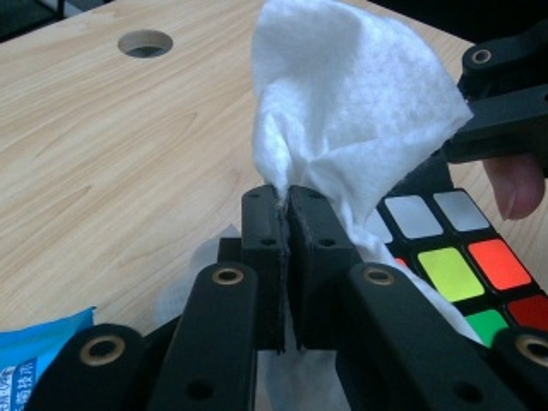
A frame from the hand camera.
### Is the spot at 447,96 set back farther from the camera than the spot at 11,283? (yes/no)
no

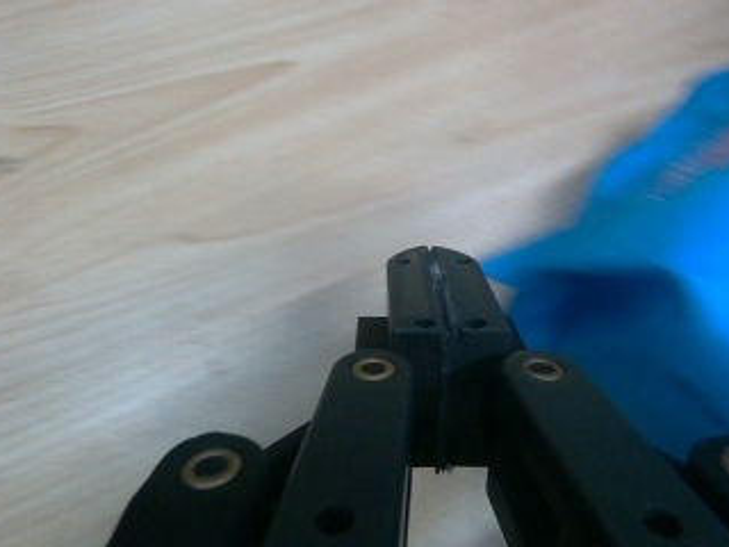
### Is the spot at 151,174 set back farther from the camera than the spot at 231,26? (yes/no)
no

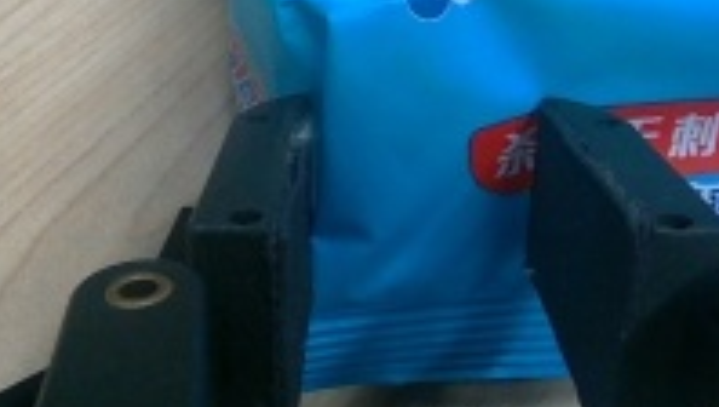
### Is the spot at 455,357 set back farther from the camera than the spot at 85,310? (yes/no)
yes

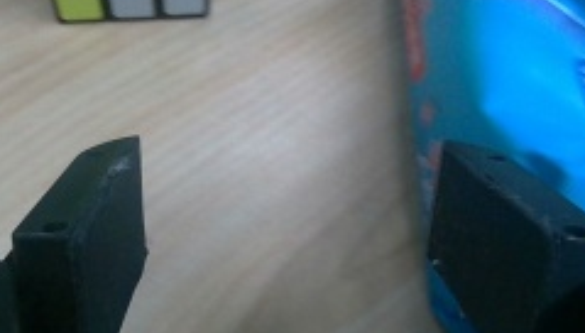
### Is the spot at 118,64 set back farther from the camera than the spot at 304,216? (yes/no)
yes

